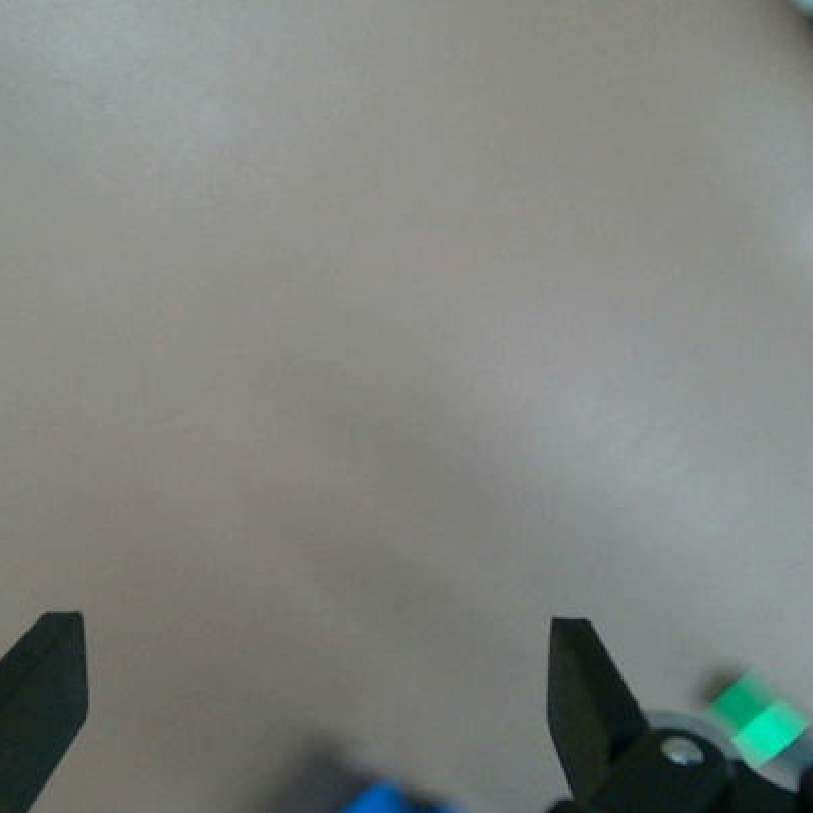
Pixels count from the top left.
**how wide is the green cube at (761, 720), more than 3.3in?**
Nope

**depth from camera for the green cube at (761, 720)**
21.8in

